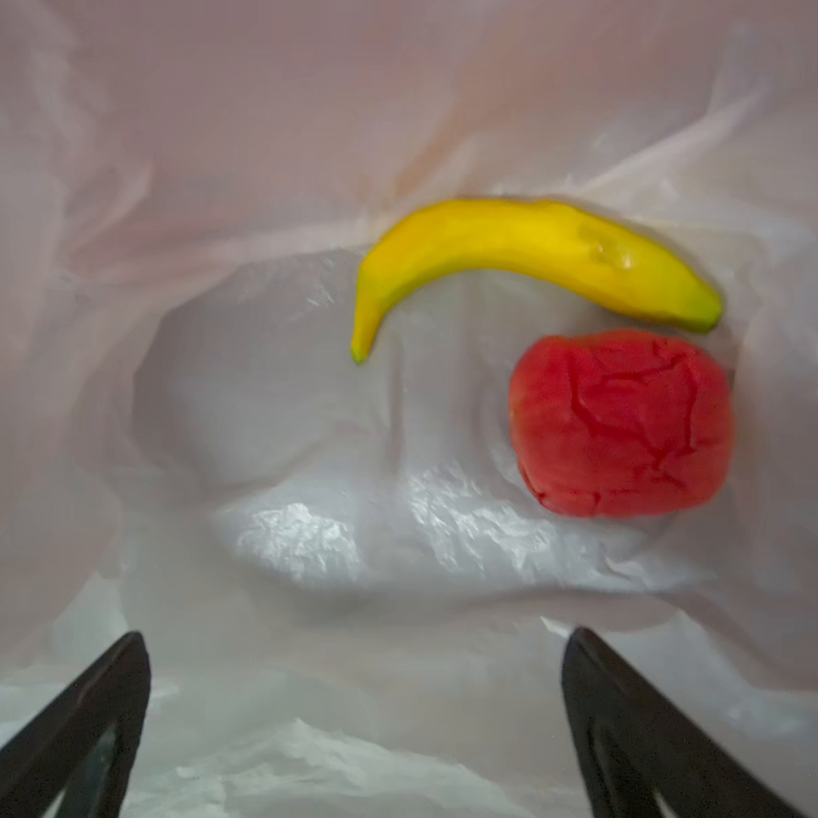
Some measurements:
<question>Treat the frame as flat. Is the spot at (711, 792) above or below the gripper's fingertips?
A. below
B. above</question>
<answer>A</answer>
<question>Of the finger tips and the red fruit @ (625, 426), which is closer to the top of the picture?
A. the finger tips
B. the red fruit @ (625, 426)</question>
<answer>B</answer>
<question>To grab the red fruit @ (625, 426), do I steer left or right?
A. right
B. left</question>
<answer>A</answer>
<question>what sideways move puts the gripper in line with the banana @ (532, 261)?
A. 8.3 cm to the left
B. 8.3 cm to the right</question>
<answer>B</answer>
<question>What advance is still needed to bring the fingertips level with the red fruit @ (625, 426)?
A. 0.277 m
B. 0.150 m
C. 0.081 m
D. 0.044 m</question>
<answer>C</answer>
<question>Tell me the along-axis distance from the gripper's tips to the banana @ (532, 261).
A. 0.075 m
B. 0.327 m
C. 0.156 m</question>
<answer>C</answer>
